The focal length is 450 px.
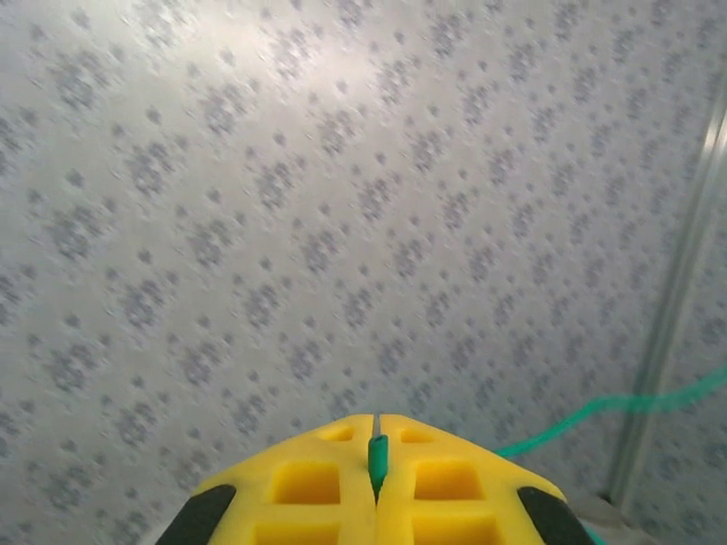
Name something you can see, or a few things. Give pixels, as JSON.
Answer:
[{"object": "green strand", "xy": [377, 455]}]

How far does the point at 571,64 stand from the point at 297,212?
0.42 m

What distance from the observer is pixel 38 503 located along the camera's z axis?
1.419 feet

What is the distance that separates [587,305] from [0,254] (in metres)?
0.76

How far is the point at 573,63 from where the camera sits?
1.933 feet

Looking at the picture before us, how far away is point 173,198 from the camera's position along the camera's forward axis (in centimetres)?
42.1

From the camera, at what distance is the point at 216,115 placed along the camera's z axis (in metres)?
0.42

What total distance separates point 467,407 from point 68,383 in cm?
49.9

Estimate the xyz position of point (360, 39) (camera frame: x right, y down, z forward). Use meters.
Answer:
(-0.009, -0.244, 0.462)

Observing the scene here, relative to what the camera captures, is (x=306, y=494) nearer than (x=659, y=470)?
Yes

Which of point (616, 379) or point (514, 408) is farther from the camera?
point (616, 379)

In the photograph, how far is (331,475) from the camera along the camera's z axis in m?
0.07

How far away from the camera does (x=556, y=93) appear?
589mm

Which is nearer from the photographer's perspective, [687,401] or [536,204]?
[536,204]

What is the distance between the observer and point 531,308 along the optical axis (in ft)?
2.18

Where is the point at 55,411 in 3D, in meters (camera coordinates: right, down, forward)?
(-0.299, 0.132, 0.420)

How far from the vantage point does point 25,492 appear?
42.6cm

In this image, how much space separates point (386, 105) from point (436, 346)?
0.31m
